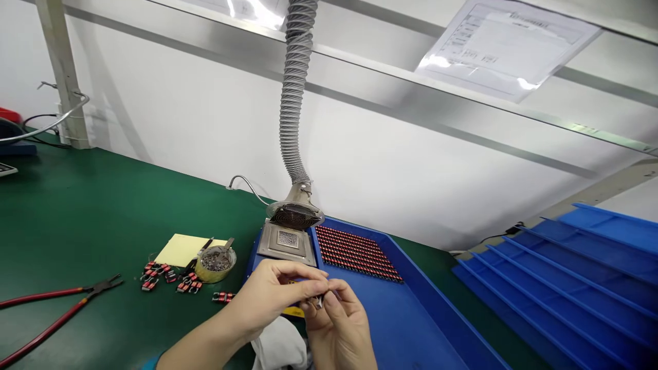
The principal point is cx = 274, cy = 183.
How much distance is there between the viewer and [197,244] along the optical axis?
0.438m

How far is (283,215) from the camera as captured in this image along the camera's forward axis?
0.470 metres

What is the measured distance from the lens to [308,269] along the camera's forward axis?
0.186 meters

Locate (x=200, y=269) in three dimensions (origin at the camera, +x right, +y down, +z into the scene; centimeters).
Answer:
(-15.7, 24.2, 34.3)

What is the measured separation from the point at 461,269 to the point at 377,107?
0.944 metres

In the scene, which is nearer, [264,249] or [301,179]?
[264,249]

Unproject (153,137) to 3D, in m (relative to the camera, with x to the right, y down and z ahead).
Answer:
(-0.592, -0.304, 0.788)

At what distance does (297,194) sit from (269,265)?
37.9 centimetres

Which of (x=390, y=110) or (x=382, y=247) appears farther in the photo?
(x=382, y=247)

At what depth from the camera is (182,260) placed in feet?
1.250

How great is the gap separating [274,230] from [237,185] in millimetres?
506

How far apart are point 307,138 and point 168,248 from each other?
68.2 centimetres

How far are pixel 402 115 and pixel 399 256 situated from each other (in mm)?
691

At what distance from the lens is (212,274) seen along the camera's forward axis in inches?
13.35

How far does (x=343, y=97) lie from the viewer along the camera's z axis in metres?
0.589

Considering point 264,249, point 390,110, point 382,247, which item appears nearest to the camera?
point 264,249

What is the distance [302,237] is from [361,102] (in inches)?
25.87

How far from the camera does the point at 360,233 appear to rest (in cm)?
72.1

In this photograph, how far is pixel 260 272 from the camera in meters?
0.187

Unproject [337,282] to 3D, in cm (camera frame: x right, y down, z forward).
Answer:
(7.6, 15.6, 19.3)

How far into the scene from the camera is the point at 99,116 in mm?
767

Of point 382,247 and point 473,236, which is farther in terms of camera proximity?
point 473,236

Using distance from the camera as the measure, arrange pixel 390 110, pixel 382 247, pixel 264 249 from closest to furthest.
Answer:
pixel 264 249, pixel 390 110, pixel 382 247
